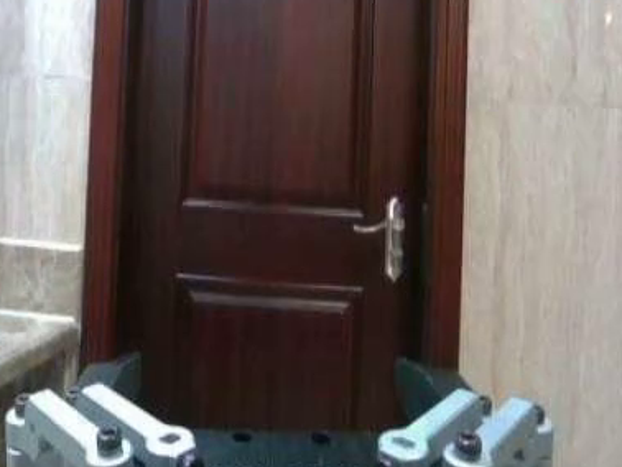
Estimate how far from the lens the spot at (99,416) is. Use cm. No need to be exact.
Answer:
15
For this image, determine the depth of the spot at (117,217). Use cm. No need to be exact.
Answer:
114
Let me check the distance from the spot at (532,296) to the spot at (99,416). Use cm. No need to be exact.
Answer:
119
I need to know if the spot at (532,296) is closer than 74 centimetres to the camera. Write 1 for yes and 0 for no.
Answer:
0
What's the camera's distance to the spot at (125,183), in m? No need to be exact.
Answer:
1.17
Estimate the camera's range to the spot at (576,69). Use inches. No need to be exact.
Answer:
48
